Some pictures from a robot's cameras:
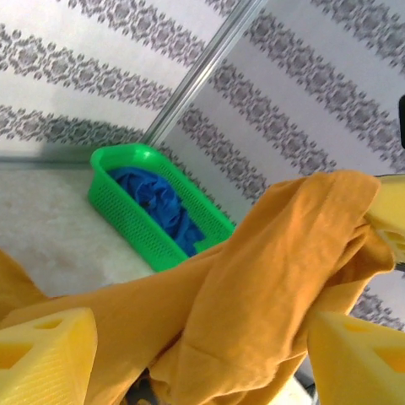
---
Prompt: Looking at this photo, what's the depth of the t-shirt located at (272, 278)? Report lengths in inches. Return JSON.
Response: {"estimate_in": 6.8}

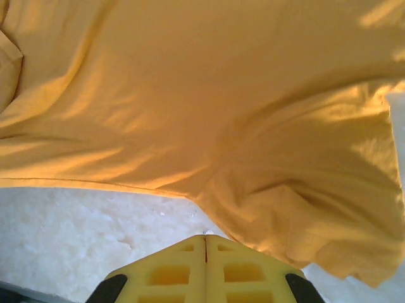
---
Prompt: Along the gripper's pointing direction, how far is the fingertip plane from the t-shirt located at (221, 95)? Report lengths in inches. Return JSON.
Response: {"estimate_in": 8.0}

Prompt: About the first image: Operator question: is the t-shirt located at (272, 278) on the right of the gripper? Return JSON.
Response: {"estimate": true}

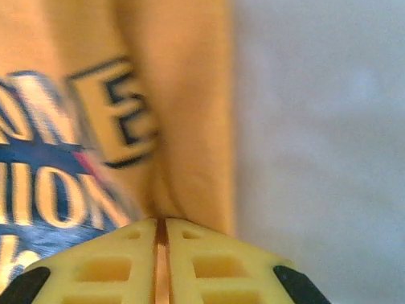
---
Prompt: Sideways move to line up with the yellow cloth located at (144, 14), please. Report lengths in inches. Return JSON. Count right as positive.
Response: {"right_in": -0.2}

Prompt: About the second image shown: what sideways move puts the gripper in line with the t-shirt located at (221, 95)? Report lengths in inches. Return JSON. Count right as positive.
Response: {"right_in": 0.8}

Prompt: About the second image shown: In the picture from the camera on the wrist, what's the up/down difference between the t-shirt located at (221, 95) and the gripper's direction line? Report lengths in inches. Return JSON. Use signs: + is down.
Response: {"down_in": -0.5}

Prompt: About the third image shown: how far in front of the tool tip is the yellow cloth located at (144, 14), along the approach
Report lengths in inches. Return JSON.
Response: {"estimate_in": 0.5}

